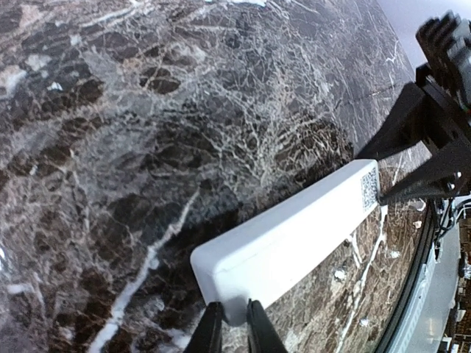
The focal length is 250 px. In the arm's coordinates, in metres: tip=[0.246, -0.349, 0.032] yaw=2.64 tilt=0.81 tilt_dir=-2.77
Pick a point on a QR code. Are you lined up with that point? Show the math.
QR code: pixel (369, 180)
Where the gripper would land if lowered straight down: (235, 311)
Error right in the picture ≈ 0.107 m
Error up in the picture ≈ 0.060 m
Picture right, in the arm's axes = (cos(yaw), sin(yaw)) = (cos(2.64), sin(2.64)) = (-0.877, 0.481)
Picture up, in the arm's axes = (-sin(yaw), cos(yaw)) = (-0.481, -0.877)
Move = error right × picture right + error up × picture up = 0.107 × (-0.877, 0.481) + 0.060 × (-0.481, -0.877) = (-0.123, -0.001) m
Target = tip + move = (0.246, -0.349) + (-0.123, -0.001) = (0.123, -0.350) m
Length of the move = √((-0.123)² + (-0.001)²) = 0.123 m
Lined up (within 0.02 m)? 0.123 ≥ 0.02, so no
